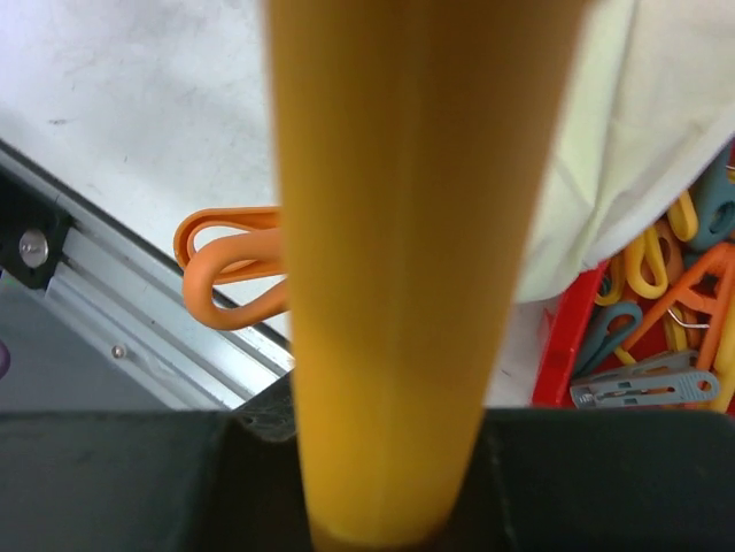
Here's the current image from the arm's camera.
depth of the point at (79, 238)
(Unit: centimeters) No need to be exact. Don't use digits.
thirty-four centimetres

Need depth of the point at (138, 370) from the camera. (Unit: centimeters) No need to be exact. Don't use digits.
thirty-two centimetres

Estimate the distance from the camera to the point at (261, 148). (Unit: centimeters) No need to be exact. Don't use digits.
twenty-eight centimetres

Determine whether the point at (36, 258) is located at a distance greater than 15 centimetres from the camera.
yes

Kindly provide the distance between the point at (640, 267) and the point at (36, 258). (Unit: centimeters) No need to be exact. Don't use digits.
thirty-nine centimetres

